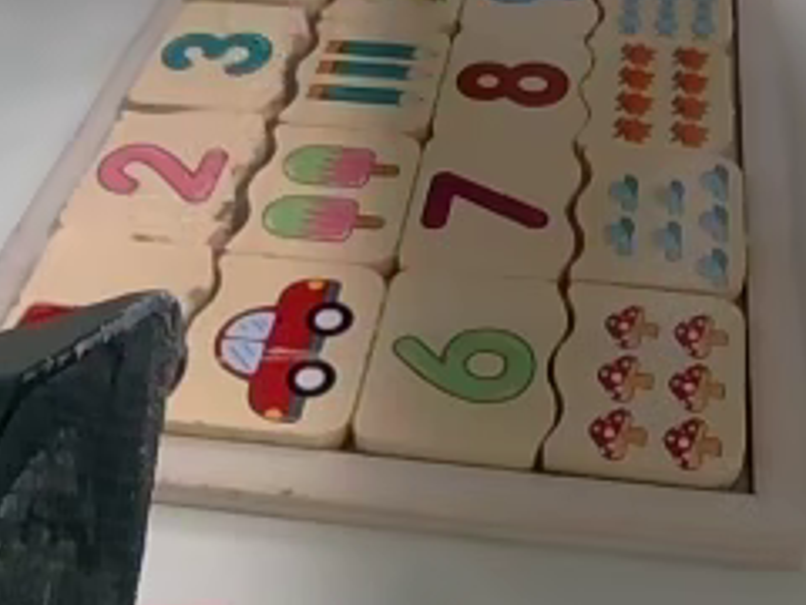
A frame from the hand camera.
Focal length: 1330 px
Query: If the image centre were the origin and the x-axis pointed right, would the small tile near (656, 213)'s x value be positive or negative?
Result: Positive
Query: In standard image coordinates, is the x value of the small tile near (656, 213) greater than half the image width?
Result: Yes
